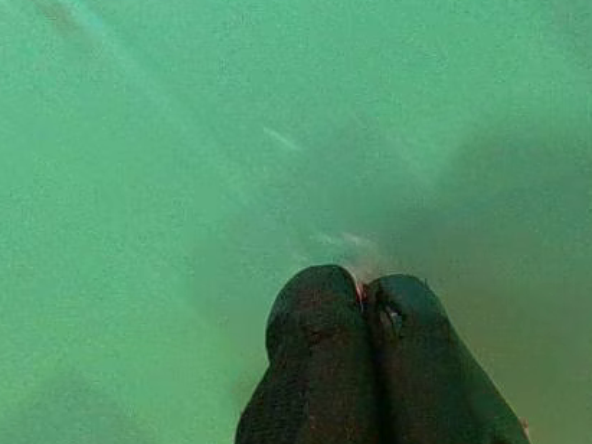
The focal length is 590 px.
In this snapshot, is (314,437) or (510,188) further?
(510,188)

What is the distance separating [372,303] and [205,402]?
6.2 centimetres

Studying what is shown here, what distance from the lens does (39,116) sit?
4.53 inches

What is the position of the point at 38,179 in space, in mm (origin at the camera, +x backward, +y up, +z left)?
(-119, 8, 51)

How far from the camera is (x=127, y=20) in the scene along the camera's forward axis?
10.7cm

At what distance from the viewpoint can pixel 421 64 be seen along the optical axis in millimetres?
104

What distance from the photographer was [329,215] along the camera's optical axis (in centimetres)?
11.4

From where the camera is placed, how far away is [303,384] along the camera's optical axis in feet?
0.22

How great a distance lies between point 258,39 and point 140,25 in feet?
0.07

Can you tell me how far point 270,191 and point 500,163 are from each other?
43mm

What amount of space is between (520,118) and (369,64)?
0.03m

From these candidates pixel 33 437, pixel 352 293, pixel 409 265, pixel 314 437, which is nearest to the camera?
pixel 314 437

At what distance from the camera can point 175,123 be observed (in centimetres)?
11.2

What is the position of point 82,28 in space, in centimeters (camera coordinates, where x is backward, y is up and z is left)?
(-10.9, 3.5, 3.8)

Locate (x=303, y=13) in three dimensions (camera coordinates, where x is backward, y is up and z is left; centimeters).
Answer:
(-10.3, 3.6, -0.1)

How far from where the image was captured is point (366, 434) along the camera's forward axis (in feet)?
0.20

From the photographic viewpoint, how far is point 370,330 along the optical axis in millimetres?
81

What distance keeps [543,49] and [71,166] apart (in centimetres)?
9.0

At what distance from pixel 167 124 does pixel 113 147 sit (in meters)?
0.01

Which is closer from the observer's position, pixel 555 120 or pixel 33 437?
pixel 555 120

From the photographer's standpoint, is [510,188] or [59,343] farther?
[59,343]

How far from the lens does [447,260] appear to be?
0.11 m

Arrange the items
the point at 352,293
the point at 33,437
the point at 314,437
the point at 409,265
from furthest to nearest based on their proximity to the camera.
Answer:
the point at 33,437
the point at 409,265
the point at 352,293
the point at 314,437
